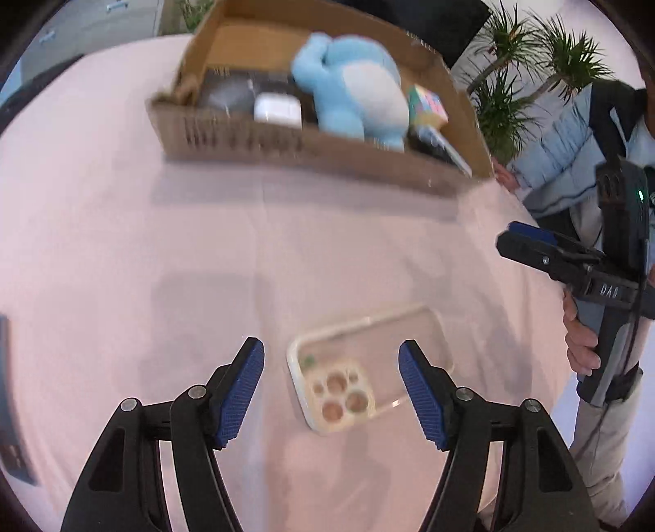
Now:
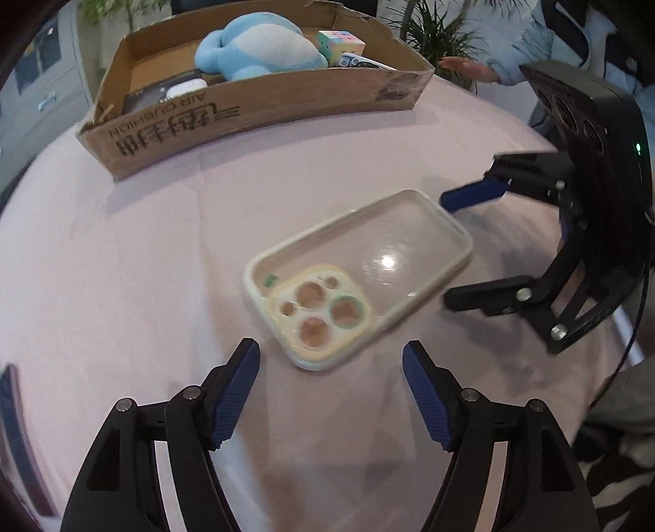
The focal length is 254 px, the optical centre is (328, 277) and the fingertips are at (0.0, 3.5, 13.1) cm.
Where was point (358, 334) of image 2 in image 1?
[358, 419]
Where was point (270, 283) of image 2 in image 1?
[309, 364]
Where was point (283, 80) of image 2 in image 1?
[372, 152]
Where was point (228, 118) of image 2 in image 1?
[306, 156]
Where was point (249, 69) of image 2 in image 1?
[346, 115]
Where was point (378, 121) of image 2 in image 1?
[427, 207]
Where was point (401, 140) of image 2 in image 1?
[440, 243]
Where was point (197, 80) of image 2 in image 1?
[292, 103]
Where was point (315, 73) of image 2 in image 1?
[400, 156]
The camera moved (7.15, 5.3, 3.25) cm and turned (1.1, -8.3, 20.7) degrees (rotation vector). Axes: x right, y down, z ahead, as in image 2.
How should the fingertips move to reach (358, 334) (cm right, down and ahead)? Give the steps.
Same point in image 1: (358, 419)
Lens distortion: too large to triangulate
Depth by eye ≈ 11.6 cm
Right of the camera = (x - centre x) * depth / focal length = (358 - 328) * 11.6 / 254 = 1.4 cm
Down from the camera = (y - centre y) * depth / focal length = (334 - 277) * 11.6 / 254 = 2.6 cm
From the fingertips = (right, down, depth) - fingertips = (1.4, 2.6, 11.6) - (0.0, 3.5, 13.1) = (1.4, -0.9, -1.5) cm
Between the fingers? maybe
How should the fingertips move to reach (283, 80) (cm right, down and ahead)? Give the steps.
Same point in image 1: (372, 152)
Lens distortion: too large to triangulate
Depth by eye ≈ 19.1 cm
Right of the camera ≈ -4.4 cm
Down from the camera ≈ -19.4 cm
From the fingertips = (right, down, depth) - fingertips = (-4.4, -19.4, 19.1) - (0.0, 3.5, 13.1) = (-4.4, -22.9, 6.0) cm
Between the fingers? no
